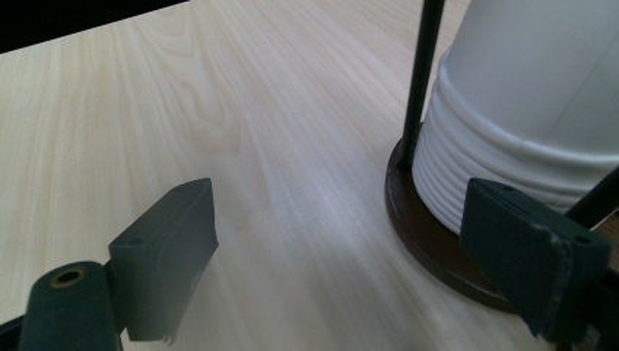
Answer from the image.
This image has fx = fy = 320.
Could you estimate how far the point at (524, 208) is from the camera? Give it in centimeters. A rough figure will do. I'd estimate 7 cm.
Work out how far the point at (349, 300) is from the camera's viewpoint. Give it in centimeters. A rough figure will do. 13 cm or so.
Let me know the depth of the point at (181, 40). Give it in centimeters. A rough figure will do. About 28 cm from the camera.
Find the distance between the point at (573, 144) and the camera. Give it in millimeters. About 88 mm.
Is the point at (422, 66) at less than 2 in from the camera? No.
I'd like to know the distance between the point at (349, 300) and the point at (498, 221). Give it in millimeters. Roughly 78 mm in a straight line.
